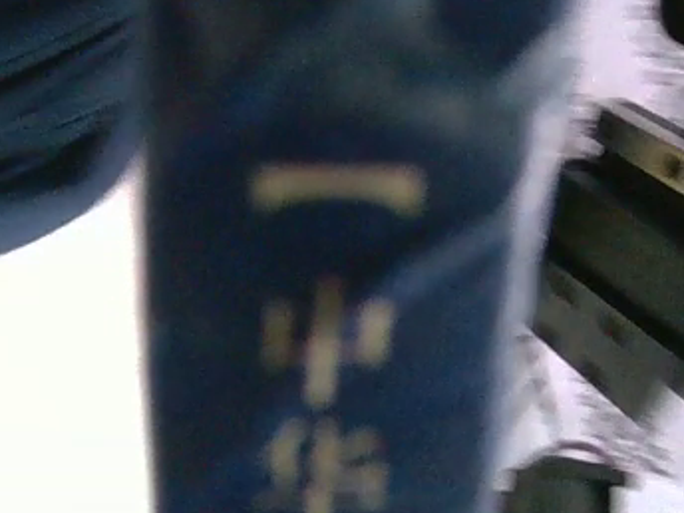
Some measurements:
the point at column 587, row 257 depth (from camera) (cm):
19.5
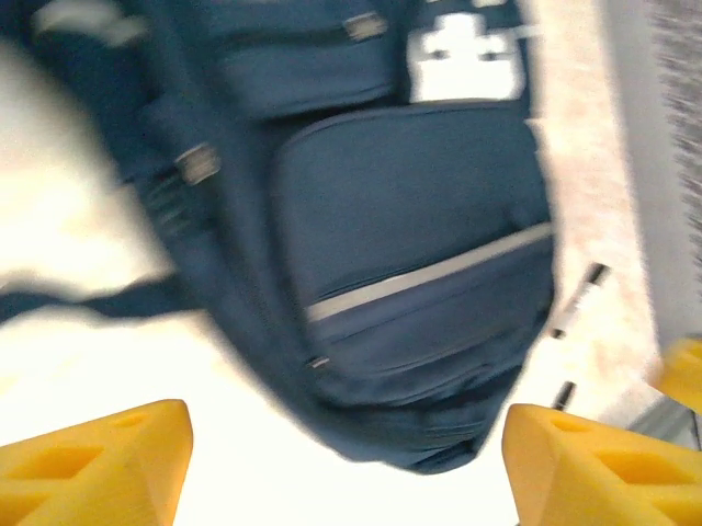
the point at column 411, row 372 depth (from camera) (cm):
27.7
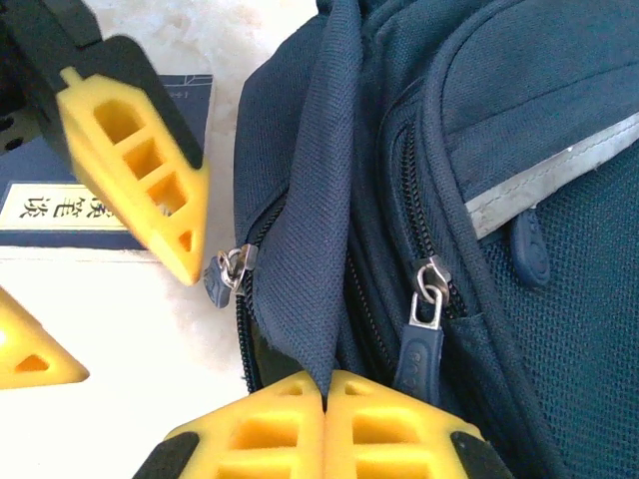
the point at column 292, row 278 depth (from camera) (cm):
8.5
